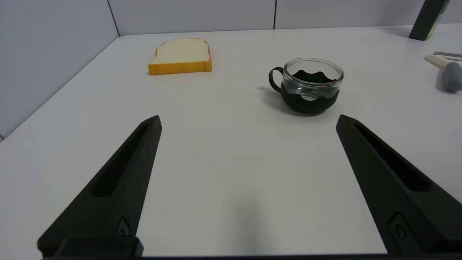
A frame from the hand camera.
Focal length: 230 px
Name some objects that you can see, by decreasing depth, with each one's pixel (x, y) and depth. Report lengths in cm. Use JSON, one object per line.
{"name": "bread slice", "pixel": [189, 55], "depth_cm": 43.4}
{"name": "glass cup", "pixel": [308, 85], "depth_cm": 27.8}

